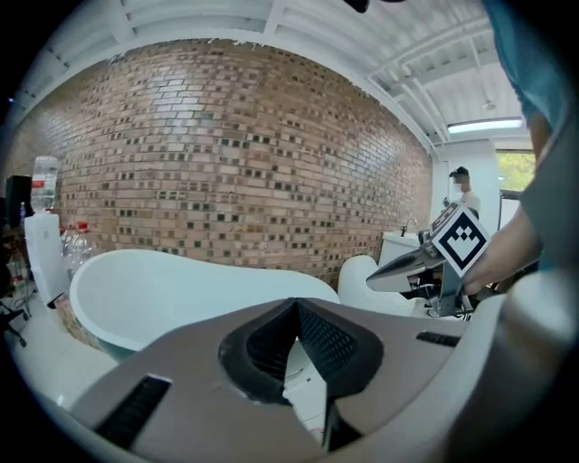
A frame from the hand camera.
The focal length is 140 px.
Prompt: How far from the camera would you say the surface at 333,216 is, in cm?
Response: About 115.8 cm.

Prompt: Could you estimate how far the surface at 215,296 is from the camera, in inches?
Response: It's roughly 30.1 in from the lens.

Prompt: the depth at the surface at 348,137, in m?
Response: Close to 1.087 m.

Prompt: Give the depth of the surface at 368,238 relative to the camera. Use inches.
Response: Roughly 54.8 in from the viewpoint.

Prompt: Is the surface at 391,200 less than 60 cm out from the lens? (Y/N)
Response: N.

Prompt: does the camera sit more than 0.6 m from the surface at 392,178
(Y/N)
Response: Y.

